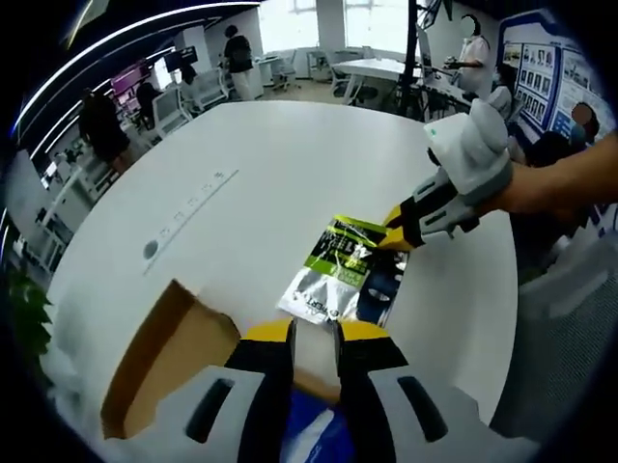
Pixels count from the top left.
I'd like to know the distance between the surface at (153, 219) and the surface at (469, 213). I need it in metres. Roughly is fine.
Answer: Roughly 0.53 metres
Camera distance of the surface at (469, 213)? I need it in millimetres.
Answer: Roughly 151 millimetres
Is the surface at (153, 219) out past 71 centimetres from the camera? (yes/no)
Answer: No
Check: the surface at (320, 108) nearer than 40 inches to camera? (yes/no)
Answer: Yes
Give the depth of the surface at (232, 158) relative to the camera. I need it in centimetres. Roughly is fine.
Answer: Roughly 43 centimetres
